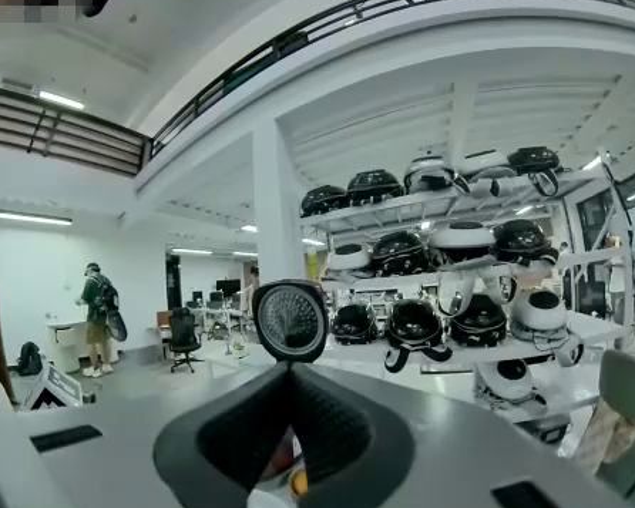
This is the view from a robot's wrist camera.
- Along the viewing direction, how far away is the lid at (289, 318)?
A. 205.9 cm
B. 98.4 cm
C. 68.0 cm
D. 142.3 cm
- C
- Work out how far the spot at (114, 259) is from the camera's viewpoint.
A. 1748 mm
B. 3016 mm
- B
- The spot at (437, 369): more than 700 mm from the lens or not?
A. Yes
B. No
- A
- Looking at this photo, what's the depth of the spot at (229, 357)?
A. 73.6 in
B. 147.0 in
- A
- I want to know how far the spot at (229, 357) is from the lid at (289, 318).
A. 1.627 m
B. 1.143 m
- A
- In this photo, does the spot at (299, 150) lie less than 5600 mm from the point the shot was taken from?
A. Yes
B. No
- A
